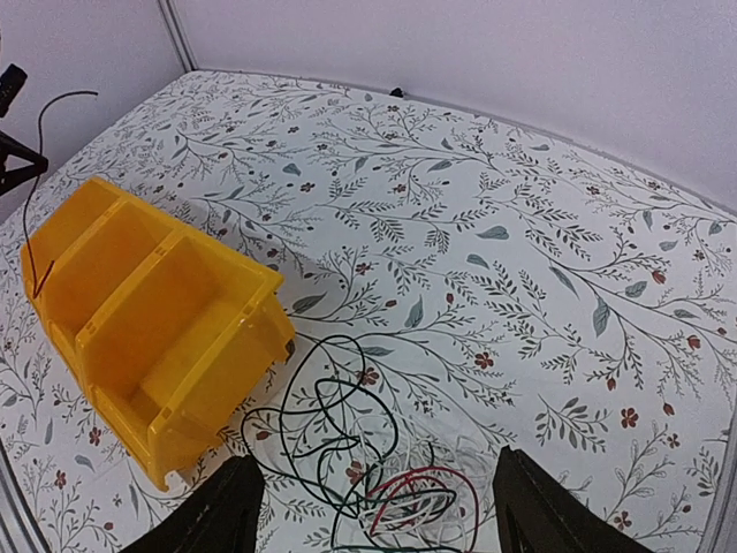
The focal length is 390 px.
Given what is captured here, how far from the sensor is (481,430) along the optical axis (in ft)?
0.847

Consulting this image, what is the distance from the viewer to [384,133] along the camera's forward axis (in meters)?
0.494

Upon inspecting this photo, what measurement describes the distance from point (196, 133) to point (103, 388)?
46.1cm

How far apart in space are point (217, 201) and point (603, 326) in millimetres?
442

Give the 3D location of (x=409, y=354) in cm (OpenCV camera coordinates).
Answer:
(3.1, 6.3, 30.3)

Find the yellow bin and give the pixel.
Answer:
(150, 323)

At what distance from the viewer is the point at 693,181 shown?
15.01 inches

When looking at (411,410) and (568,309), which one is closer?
(411,410)

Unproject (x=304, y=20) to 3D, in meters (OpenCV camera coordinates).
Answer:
(-0.112, -0.434, 0.572)

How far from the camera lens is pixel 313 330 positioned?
1.075 ft

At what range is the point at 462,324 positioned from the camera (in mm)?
312

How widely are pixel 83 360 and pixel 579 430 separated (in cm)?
38.4

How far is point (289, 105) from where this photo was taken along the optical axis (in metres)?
0.583

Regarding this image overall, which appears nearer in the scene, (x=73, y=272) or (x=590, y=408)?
(x=590, y=408)

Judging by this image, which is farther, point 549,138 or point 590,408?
point 549,138

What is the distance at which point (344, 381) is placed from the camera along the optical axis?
29.4 cm

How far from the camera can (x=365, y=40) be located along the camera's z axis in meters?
0.544

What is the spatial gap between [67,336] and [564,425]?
0.450m
